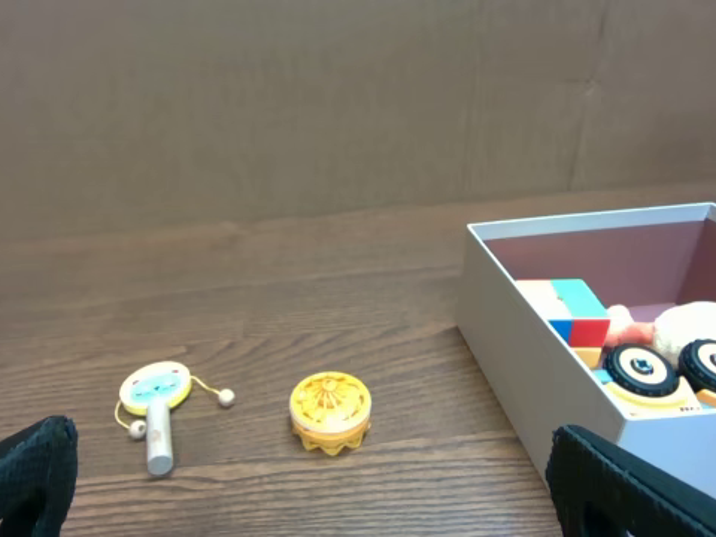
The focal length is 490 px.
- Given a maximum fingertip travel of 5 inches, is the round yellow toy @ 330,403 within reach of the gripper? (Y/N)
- N
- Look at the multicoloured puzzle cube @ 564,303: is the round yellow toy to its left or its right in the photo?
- left
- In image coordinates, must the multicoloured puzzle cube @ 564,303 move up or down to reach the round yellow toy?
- down
